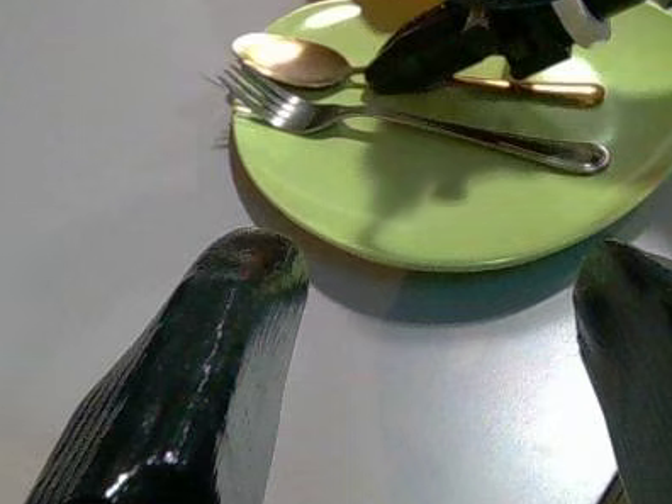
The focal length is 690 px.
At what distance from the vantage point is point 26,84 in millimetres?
399

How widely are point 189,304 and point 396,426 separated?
0.158 meters

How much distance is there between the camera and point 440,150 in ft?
0.983

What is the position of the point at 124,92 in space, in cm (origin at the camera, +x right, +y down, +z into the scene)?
(-11.3, -8.6, 37.4)

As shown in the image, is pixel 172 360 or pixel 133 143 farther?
pixel 133 143

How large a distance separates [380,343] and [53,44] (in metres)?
0.308

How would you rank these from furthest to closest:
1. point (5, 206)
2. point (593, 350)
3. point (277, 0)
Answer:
point (277, 0) → point (5, 206) → point (593, 350)

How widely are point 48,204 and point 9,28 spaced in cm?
19.8

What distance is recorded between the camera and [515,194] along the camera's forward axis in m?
0.272

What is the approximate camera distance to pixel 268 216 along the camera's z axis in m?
0.292

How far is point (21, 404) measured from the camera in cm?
24.9

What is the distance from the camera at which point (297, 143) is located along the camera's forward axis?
312 mm

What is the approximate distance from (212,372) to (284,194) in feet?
0.726

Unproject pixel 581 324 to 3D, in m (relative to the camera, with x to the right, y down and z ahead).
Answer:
(0.037, 0.011, 0.103)

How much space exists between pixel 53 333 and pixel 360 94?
17.3cm

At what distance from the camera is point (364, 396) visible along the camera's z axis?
230mm

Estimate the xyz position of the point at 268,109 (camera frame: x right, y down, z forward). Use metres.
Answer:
(-0.031, -0.067, 0.326)

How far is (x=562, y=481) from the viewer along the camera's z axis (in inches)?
7.92

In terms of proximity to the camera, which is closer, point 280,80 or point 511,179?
point 511,179

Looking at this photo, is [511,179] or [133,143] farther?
[133,143]

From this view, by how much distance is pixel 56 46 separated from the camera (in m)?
0.424

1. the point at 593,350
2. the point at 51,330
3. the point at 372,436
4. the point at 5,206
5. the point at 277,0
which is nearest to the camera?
the point at 593,350

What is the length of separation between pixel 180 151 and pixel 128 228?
0.050m
